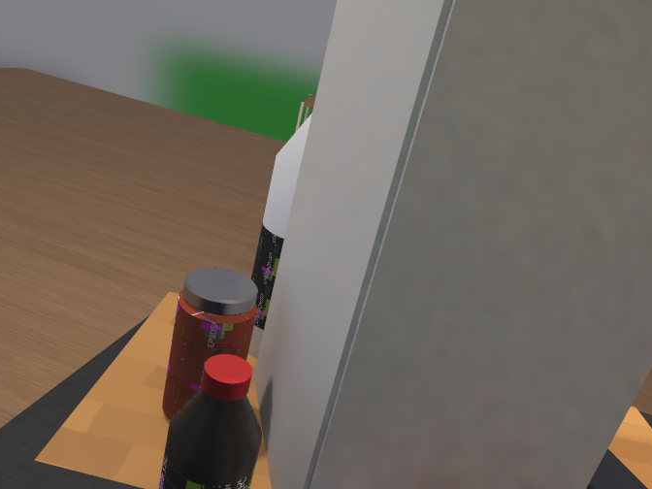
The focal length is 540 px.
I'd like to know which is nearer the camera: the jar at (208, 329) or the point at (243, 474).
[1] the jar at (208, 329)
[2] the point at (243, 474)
[2]
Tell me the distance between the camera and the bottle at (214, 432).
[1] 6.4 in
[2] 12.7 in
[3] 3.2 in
[2]
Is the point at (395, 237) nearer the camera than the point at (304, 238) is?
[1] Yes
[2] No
[1]
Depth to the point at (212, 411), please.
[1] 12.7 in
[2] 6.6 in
[1]
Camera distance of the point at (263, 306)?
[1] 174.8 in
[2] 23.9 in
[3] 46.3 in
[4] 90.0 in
[2]
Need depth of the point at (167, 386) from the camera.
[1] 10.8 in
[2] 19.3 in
[2]
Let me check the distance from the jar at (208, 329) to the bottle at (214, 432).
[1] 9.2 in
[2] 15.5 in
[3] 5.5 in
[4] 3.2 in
[3]
